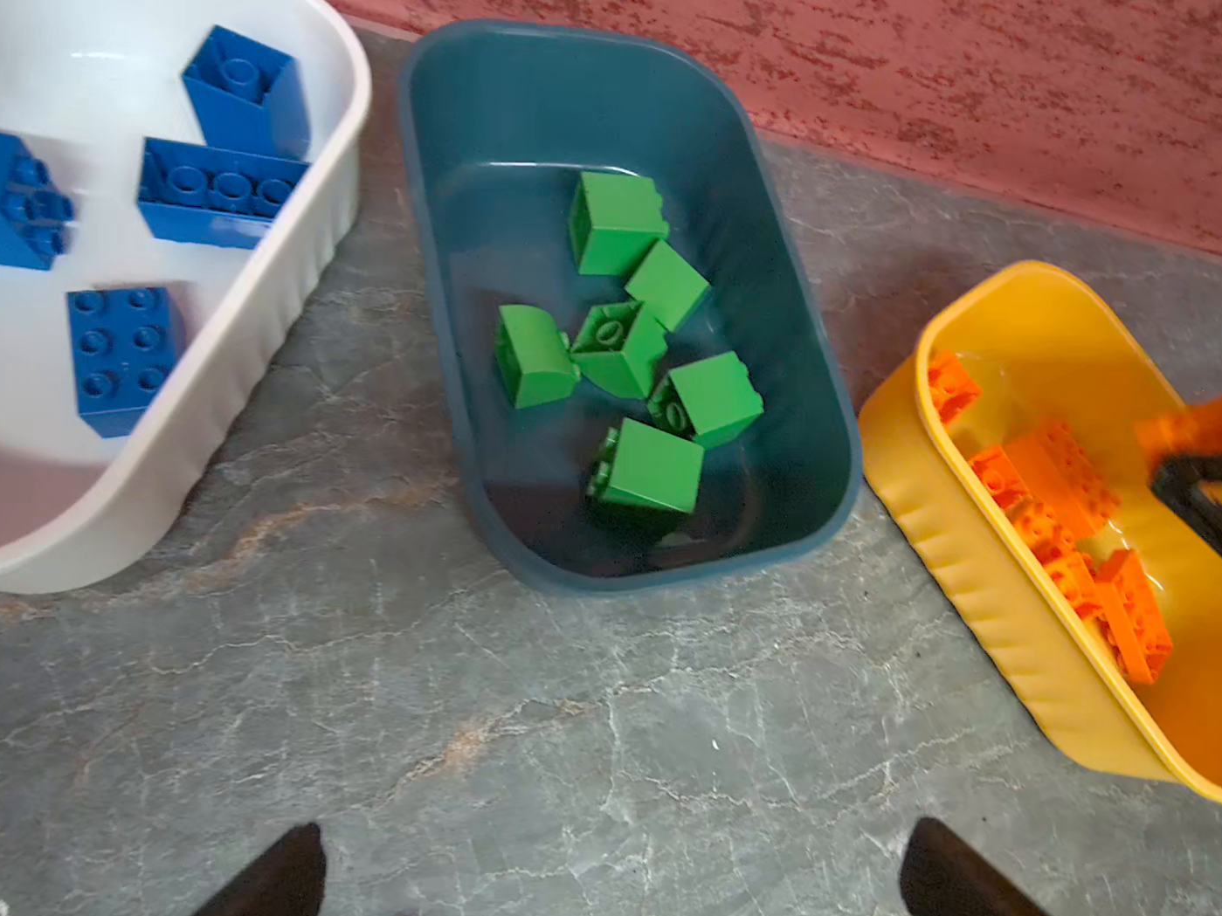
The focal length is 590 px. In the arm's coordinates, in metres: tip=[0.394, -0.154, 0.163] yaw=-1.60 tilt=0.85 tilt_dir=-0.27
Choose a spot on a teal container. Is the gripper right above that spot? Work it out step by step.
Teal container: at (815, 363)
Going straight down, the gripper lands at: (504, 798)
Gap right in the image ≈ 0.119 m
Gap up in the image ≈ 0.165 m
Image right, in the arm's axes = (cos(yaw), sin(yaw)) = (cos(-1.60), sin(-1.60)) = (-0.029, -1.000)
Image up, in the arm's axes = (-sin(yaw), cos(yaw)) = (1.000, -0.029)
Move = gap right × image right + gap up × image up = 0.119 × (-0.029, -1.000) + 0.165 × (1.000, -0.029) = (0.162, -0.124) m
Goal = tip + move = (0.394, -0.154) + (0.162, -0.124) = (0.556, -0.278) m
Length of the move = √(0.162² + (-0.124)²) = 0.204 m
Lined up (within 0.02 m)? 0.204 ≥ 0.02, so no
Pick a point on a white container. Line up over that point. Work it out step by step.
White container: at (289, 272)
Going straight down, the gripper lands at: (504, 798)
Gap right in the image ≈ -0.095 m
Gap up in the image ≈ 0.174 m
Image right, in the arm's axes = (cos(yaw), sin(yaw)) = (cos(-1.60), sin(-1.60)) = (-0.029, -1.000)
Image up, in the arm's axes = (-sin(yaw), cos(yaw)) = (1.000, -0.029)
Move = gap right × image right + gap up × image up = -0.095 × (-0.029, -1.000) + 0.174 × (1.000, -0.029) = (0.177, 0.090) m
Goal = tip + move = (0.394, -0.154) + (0.177, 0.090) = (0.571, -0.064) m
Length of the move = √(0.177² + 0.090²) = 0.199 m
Already lined up (within 0.02 m)? 0.199 ≥ 0.02, so no
